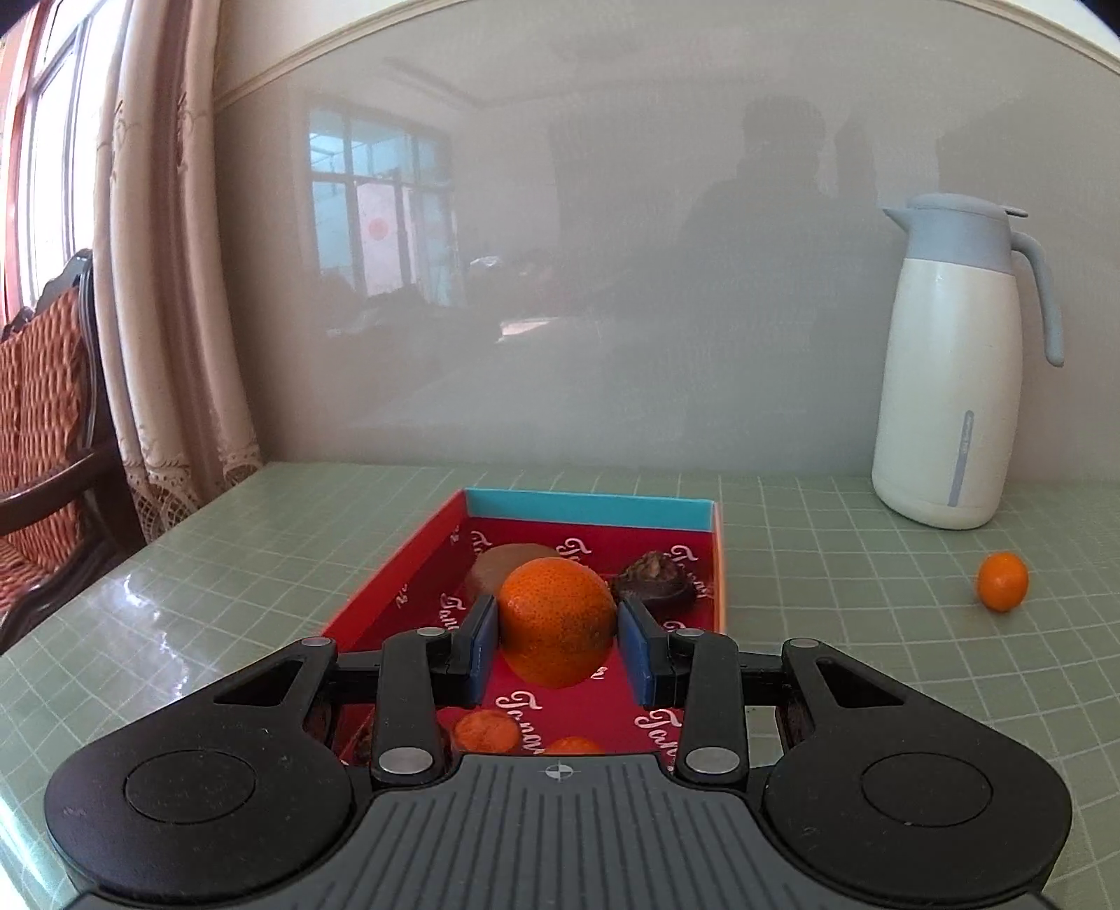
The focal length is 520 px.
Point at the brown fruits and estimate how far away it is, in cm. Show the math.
Position in the image: (649, 578)
Edges: (635, 561), (675, 614)
Apparent size = sqrt((675 - 635)**2 + (614 - 561)**2) = 66 px
True size ~ 3.8 cm
Distance = focal length * true size / apparent size = 520 * 3.8 / 66 = 29.9 cm
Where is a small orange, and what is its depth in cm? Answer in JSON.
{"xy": [1002, 581], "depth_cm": 23.0}
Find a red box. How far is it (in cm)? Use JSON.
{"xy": [717, 558], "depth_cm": 24.7}
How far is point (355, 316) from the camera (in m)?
0.542
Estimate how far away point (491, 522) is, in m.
0.345
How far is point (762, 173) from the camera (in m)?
0.382
